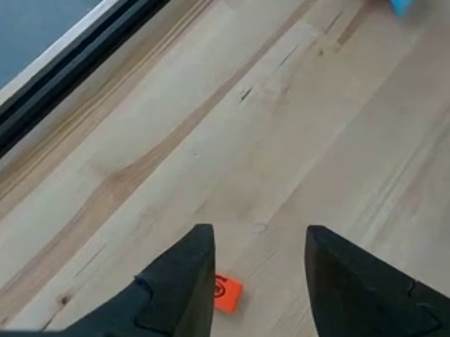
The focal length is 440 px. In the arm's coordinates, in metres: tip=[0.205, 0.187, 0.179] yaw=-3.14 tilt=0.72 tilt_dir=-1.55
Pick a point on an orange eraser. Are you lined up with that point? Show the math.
Orange eraser: at (229, 287)
Going straight down, the gripper lands at: (249, 307)
Gap right in the image ≈ -0.014 m
Gap up in the image ≈ 0.012 m
Image right, in the arm's axes = (cos(yaw), sin(yaw)) = (cos(-3.14), sin(-3.14)) = (-1.000, -0.002)
Image up, in the arm's axes = (-sin(yaw), cos(yaw)) = (0.002, -1.000)
Move = gap right × image right + gap up × image up = -0.014 × (-1.000, -0.002) + 0.012 × (0.002, -1.000) = (0.014, -0.012) m
Target = tip + move = (0.205, 0.187) + (0.014, -0.012) = (0.219, 0.175) m
Distance to move = √(0.014² + (-0.012)²) = 0.018 m
Lined up (within 0.02 m)? 0.018 < 0.02, so yes
